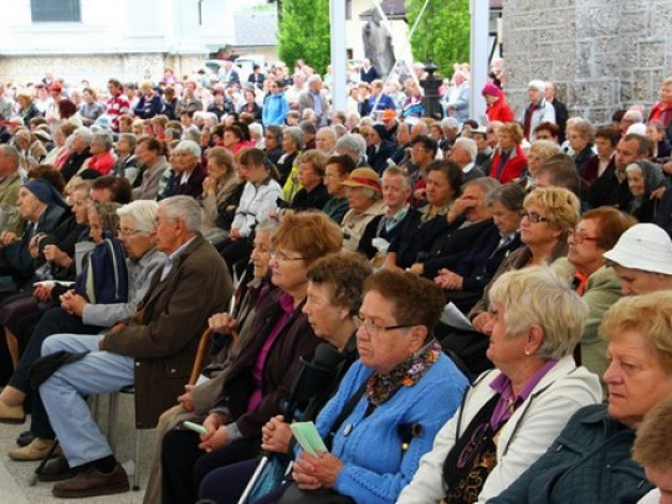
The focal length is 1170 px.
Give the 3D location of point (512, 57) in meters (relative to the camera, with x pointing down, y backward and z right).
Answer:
(-2.25, -13.63, 2.04)

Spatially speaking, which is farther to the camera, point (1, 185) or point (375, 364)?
point (1, 185)

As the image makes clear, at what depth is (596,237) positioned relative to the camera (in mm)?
4955

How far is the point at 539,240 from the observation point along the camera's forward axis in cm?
545

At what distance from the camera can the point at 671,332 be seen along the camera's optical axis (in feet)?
9.89

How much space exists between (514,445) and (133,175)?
9.05 meters

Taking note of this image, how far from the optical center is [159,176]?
37.1 ft

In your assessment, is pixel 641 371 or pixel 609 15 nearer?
pixel 641 371

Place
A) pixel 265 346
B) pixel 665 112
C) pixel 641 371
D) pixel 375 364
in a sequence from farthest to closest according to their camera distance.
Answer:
pixel 665 112, pixel 265 346, pixel 375 364, pixel 641 371

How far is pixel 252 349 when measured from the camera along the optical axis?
4855 mm

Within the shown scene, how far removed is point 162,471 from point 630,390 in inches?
93.2

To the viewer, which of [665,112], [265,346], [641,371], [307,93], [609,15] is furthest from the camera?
[307,93]

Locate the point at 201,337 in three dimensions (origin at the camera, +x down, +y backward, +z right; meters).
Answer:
(0.41, -5.66, -0.65)

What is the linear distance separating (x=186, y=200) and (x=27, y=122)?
14533 mm

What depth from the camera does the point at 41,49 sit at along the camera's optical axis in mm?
32787

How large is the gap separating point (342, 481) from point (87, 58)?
31.0m

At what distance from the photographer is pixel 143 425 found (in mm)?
5548

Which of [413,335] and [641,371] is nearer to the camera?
[641,371]

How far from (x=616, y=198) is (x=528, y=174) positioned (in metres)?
0.98

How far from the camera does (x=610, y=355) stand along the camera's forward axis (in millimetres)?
3116

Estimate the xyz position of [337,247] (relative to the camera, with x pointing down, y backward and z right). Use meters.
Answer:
(-0.02, -4.99, 0.01)

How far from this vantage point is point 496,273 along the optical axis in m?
5.95

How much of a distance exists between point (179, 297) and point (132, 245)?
78cm
